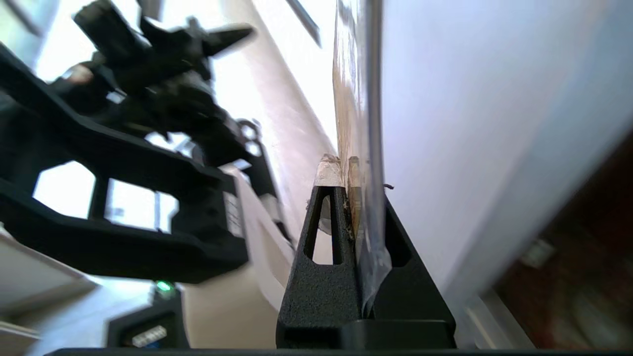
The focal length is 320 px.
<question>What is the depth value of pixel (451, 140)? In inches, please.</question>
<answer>26.3 in</answer>
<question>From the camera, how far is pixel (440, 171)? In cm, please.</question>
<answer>76.0 cm</answer>
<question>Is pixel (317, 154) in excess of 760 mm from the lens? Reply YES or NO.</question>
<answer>YES</answer>
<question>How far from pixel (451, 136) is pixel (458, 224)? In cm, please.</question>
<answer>22.9 cm</answer>
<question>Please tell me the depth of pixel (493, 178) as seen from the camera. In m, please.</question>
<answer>0.586 m</answer>
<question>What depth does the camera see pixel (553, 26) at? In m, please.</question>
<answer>0.380 m</answer>
